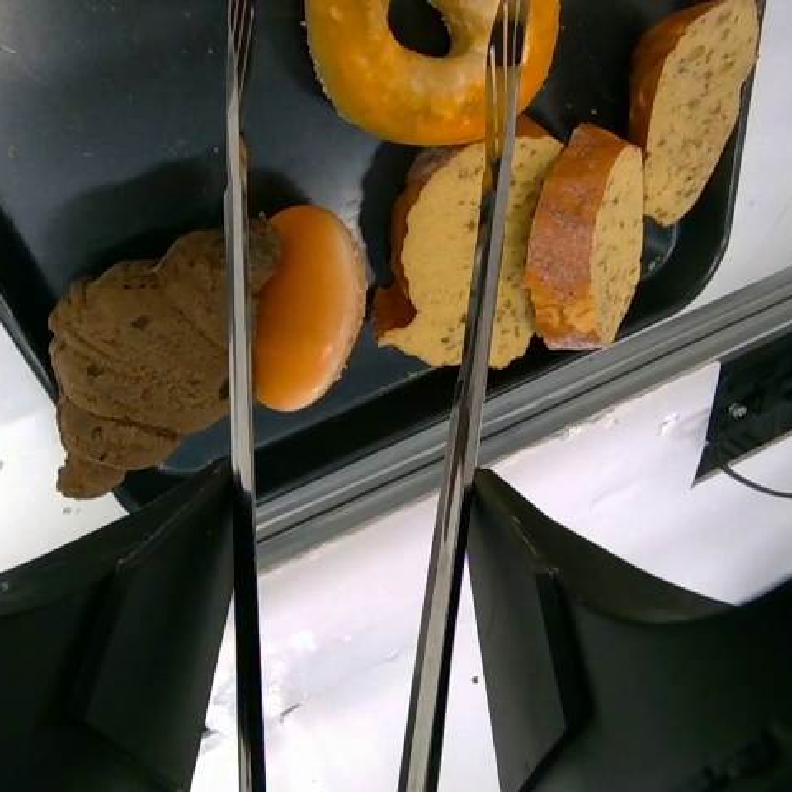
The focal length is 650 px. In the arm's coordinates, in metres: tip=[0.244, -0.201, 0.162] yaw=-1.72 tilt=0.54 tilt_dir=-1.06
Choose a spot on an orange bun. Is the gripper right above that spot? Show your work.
Orange bun: at (314, 301)
Going straight down, the gripper lands at: (209, 265)
Gap right in the image ≈ 0.028 m
Gap up in the image ≈ -0.003 m
Image right, in the arm's axes = (cos(yaw), sin(yaw)) = (cos(-1.72), sin(-1.72)) = (-0.149, -0.989)
Image up, in the arm's axes = (-sin(yaw), cos(yaw)) = (0.989, -0.149)
Move = gap right · image right + gap up · image up = 0.028 · (-0.149, -0.989) + (-0.003) · (0.989, -0.149) = (-0.007, -0.027) m
Goal = tip + move = (0.244, -0.201) + (-0.007, -0.027) = (0.237, -0.228) m
Length of the move = √((-0.007)² + (-0.027)²) = 0.028 m
Lined up (within 0.02 m)? 0.028 ≥ 0.02, so no
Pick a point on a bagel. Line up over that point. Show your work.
Bagel: at (401, 94)
Going straight down, the gripper lands at: (209, 265)
Gap right in the image ≈ 0.067 m
Gap up in the image ≈ 0.065 m
Image right, in the arm's axes = (cos(yaw), sin(yaw)) = (cos(-1.72), sin(-1.72)) = (-0.149, -0.989)
Image up, in the arm's axes = (-sin(yaw), cos(yaw)) = (0.989, -0.149)
Move = gap right · image right + gap up · image up = 0.067 · (-0.149, -0.989) + 0.065 · (0.989, -0.149) = (0.054, -0.076) m
Goal = tip + move = (0.244, -0.201) + (0.054, -0.076) = (0.298, -0.277) m
Length of the move = √(0.054² + (-0.076)²) = 0.093 m
Lined up already (within 0.02 m)? 0.093 ≥ 0.02, so no
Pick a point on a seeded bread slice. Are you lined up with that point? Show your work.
Seeded bread slice: at (692, 66)
Going straight down, the gripper lands at: (209, 265)
Gap right in the image ≈ 0.197 m
Gap up in the image ≈ 0.070 m
Image right, in the arm's axes = (cos(yaw), sin(yaw)) = (cos(-1.72), sin(-1.72)) = (-0.149, -0.989)
Image up, in the arm's axes = (-sin(yaw), cos(yaw)) = (0.989, -0.149)
Move = gap right · image right + gap up · image up = 0.197 · (-0.149, -0.989) + 0.070 · (0.989, -0.149) = (0.040, -0.205) m
Goal = tip + move = (0.244, -0.201) + (0.040, -0.205) = (0.284, -0.406) m
Length of the move = √(0.040² + (-0.205)²) = 0.209 m
Lined up (within 0.02 m)? 0.209 ≥ 0.02, so no
